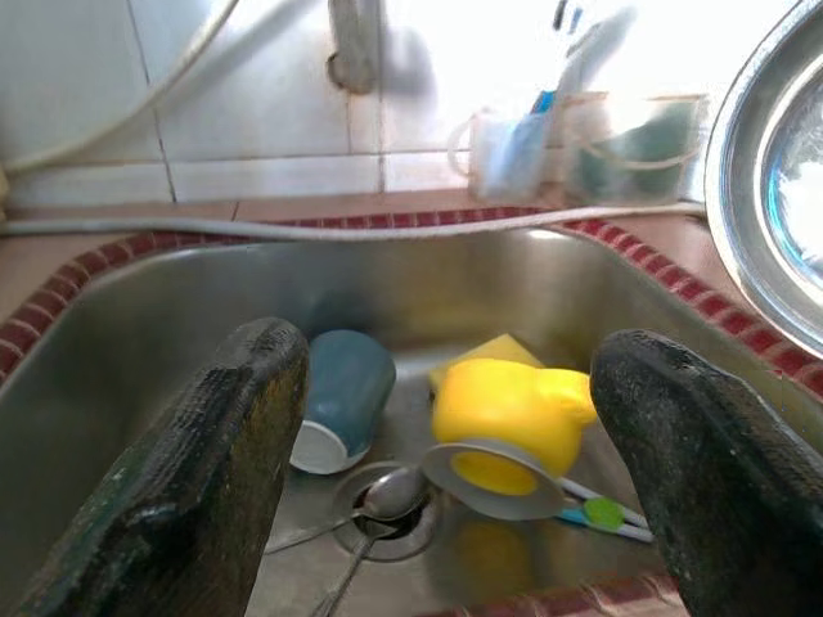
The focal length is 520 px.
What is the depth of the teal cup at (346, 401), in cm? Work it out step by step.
Actual size ≈ 10.9 cm
Opposite edges: (334, 473), (358, 331)
Apparent size = sqrt((358 - 334)^2 + (473 - 331)^2) = 144 px
Distance = focal length * actual size / apparent size = 520 * 10.9 / 144 = 39.4 cm
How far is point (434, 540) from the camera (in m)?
0.35
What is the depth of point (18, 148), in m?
0.41
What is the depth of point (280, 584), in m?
0.32
